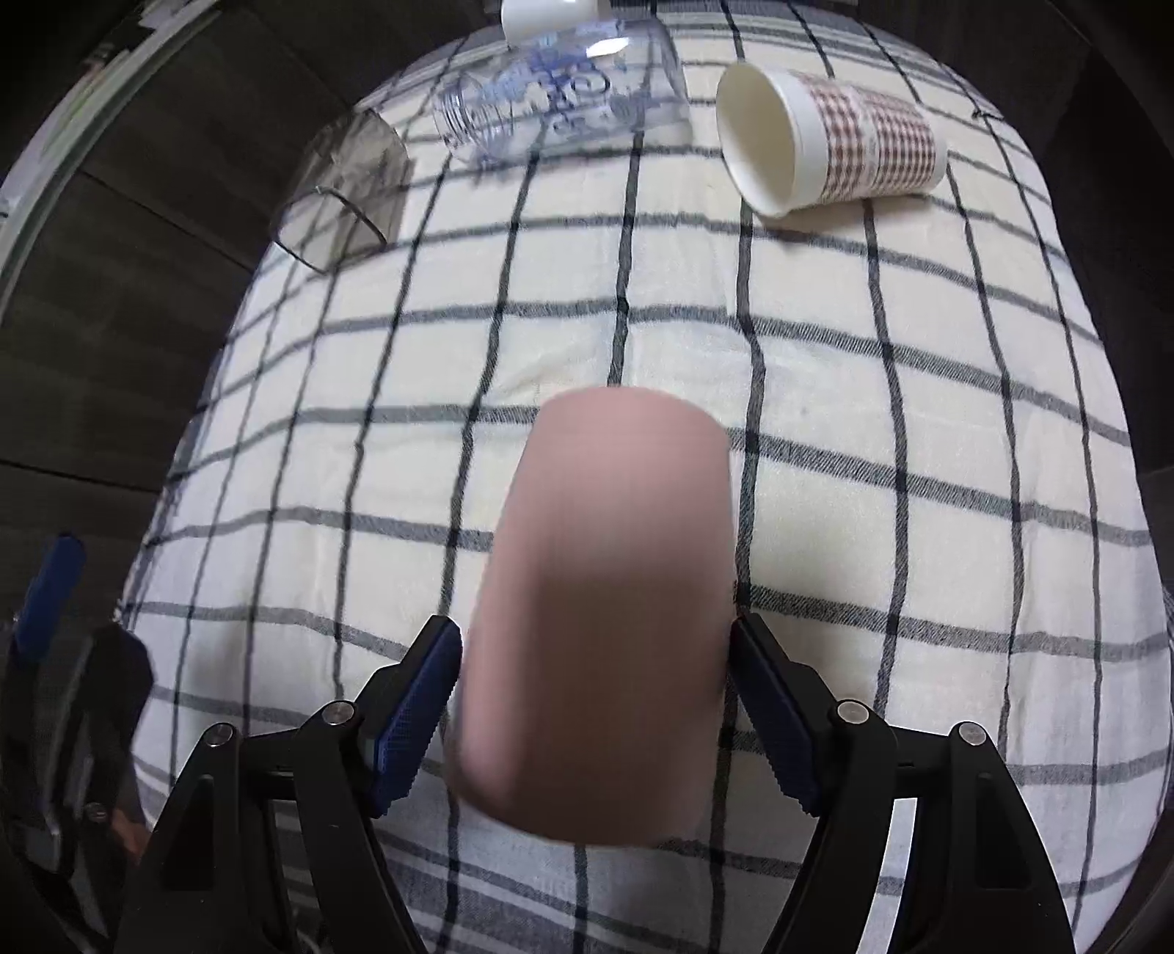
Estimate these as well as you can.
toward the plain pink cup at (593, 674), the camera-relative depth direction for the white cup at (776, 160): closer
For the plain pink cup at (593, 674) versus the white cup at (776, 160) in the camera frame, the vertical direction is down.
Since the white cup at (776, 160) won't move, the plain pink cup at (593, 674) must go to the right in the image to meet it.
